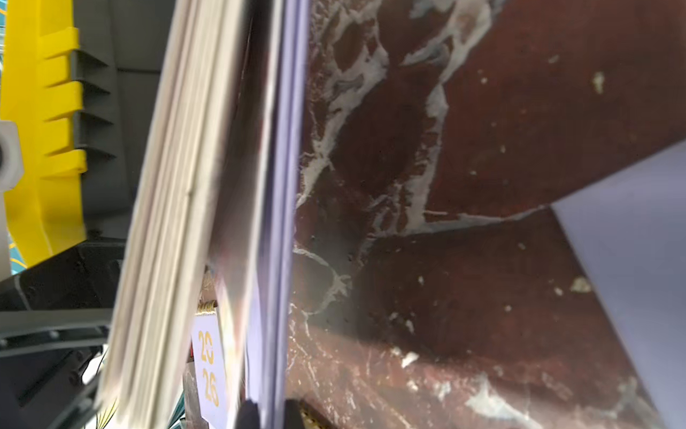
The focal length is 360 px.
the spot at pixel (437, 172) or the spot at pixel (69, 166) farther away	The spot at pixel (69, 166).
